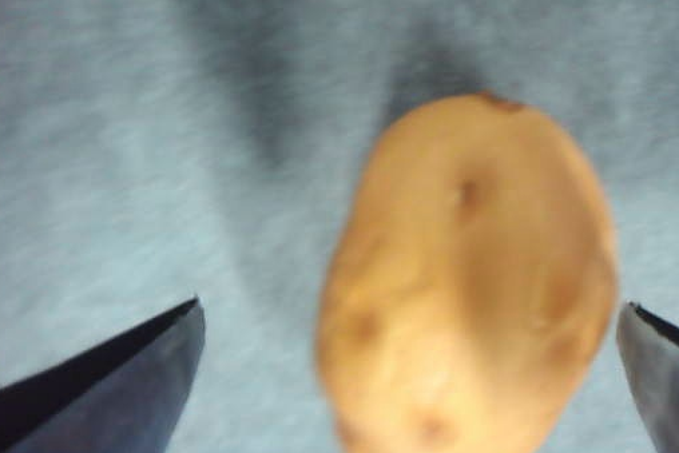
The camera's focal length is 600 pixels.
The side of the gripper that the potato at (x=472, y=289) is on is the right.
